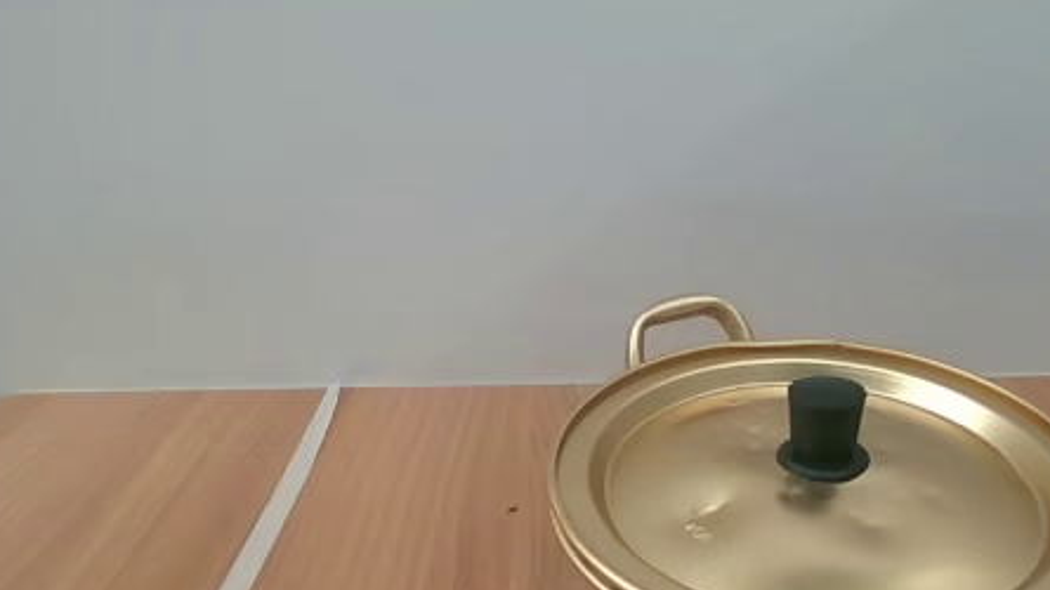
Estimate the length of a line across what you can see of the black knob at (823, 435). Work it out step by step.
True size ≈ 3.3 cm
Edge pixels: (823, 376), (823, 482)
Size in pixels = 482 - 376 = 106 px
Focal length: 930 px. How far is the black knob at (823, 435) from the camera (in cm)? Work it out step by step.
Depth = focal length × true size / size in pixels = 930 × 3.3 / 106 = 29.0 cm
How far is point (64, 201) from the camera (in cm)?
45.6
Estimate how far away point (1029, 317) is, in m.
0.482
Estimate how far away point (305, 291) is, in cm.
48.0
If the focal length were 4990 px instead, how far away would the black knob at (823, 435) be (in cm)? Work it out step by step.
Depth = focal length × true size / size in pixels = 4990 × 3.3 / 106 = 155.3 cm
